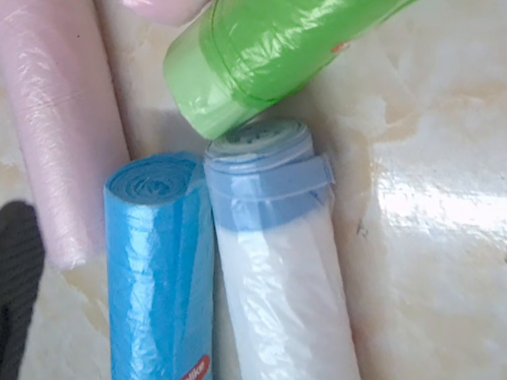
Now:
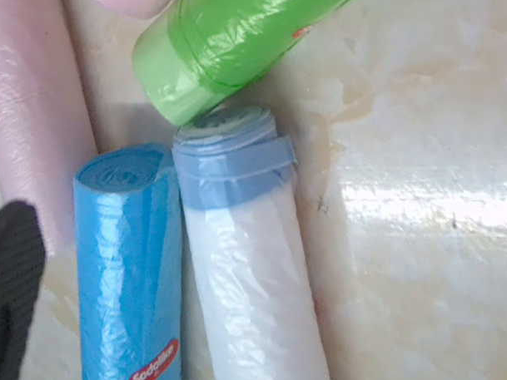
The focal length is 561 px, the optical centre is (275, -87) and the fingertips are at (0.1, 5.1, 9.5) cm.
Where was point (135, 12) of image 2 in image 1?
[166, 19]
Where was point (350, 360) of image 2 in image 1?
out of view
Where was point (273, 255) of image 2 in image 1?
[309, 282]
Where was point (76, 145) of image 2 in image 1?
[107, 151]
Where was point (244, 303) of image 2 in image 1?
[278, 331]
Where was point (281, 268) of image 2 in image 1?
[318, 296]
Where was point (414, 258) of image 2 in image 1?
[461, 291]
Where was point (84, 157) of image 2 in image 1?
[115, 163]
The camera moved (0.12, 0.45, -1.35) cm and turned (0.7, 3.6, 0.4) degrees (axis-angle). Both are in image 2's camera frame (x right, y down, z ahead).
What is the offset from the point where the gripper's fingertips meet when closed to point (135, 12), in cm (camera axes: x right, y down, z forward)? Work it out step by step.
Match in image 1: (166, 19)
Lens distortion: small
Corrected for the turn = (166, 19) rotated by (-0.7, -3.6, -0.4) degrees = (129, 29)
Parallax in y = 29 - 12 = 17 px
Pixels from centre = 29 - (-87) = 116 px
Depth = (focal length * move down - pixels from centre * move ahead) / parallax = (561 * 0.45 - 116 * (-1.35)) / 17 = (252.45 - (-156.6)) / 17 = 409.05 / 17 = 24.1 cm
Right of the camera ~ -6.0 cm
Down from the camera ~ 4.0 cm
From the fingertips = (right, down, depth) - fingertips = (-6.0, 4.0, 24.1) - (0.1, 5.1, 9.5) = (-6.1, -1.1, 14.6) cm
If I closed now, would that point be between the fingertips? no
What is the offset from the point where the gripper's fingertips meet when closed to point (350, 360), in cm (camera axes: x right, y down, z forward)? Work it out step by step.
Match in image 1: out of view, so can't triangulate
Estimated depth ~ 23.7 cm
Right of the camera ~ 3.2 cm
Down from the camera ~ 17.7 cm
From the fingertips = (right, down, depth) - fingertips = (3.2, 17.7, 23.7) - (0.1, 5.1, 9.5) = (3.1, 12.6, 14.2) cm
If I closed now, would that point be between the fingertips? no
